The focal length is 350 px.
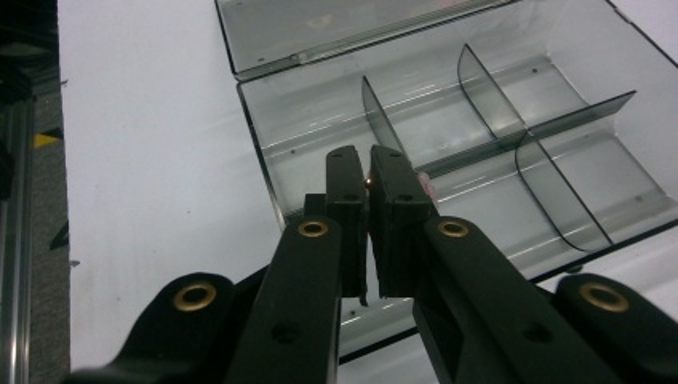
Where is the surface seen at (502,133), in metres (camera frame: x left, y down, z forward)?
(-0.086, -0.030, 0.179)

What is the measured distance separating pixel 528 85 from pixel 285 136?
0.471 ft

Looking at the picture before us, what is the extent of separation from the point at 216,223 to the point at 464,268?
0.454ft

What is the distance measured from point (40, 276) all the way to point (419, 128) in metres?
0.977

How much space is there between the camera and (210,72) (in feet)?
0.719

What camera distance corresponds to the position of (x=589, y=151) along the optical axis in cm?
17.9

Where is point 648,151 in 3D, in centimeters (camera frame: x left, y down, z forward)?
(-15.3, -2.0, 16.9)

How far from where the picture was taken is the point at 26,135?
96.8 cm

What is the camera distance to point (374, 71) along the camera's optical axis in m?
0.194

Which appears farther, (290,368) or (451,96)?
(451,96)

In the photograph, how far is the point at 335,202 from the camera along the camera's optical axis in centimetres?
8.4

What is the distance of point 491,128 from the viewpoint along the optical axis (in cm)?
18.7

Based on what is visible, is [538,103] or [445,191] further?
[538,103]

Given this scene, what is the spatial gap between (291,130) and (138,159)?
8.8cm

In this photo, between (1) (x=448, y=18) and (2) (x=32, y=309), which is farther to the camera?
(2) (x=32, y=309)

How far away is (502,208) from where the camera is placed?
0.170m

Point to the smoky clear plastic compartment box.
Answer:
(512, 103)

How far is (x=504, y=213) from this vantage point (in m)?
0.169
